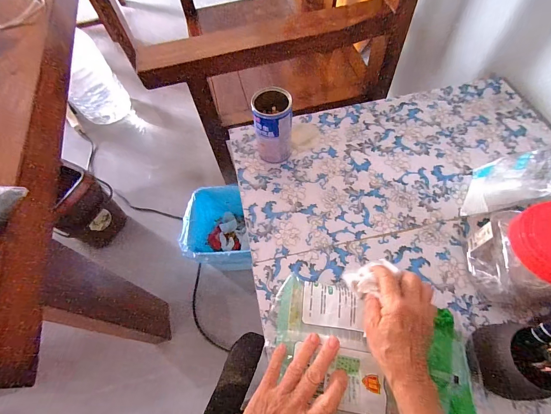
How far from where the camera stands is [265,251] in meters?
0.474

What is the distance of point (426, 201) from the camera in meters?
0.504

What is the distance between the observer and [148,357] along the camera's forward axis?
0.913 meters

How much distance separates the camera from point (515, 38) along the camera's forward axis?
24.32 inches

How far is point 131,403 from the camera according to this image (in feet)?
2.806

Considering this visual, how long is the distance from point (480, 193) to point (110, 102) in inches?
63.13

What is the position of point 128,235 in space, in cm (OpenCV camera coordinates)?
(-56.8, 10.9, 114.1)

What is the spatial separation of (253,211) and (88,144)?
4.328ft

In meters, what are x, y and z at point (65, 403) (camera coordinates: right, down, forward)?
(-0.590, 0.553, 0.831)

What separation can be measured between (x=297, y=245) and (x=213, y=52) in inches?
17.43

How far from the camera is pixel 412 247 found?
464 millimetres

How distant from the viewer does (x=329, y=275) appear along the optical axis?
0.451 meters

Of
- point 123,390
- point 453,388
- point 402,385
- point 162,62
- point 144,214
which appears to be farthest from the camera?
point 144,214

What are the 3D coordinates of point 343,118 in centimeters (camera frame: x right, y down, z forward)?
(14.1, -18.3, 61.0)

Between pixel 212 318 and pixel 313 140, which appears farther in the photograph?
pixel 212 318

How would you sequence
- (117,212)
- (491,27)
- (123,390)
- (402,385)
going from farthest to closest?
(117,212), (123,390), (491,27), (402,385)

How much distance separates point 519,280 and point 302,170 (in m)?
0.350

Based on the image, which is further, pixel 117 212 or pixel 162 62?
pixel 117 212

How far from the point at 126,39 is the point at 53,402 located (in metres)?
1.454

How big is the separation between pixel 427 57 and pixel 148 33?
207.2cm

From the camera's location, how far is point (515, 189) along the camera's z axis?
1.342 ft

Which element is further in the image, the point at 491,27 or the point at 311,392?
the point at 491,27

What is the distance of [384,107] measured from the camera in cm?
61.7
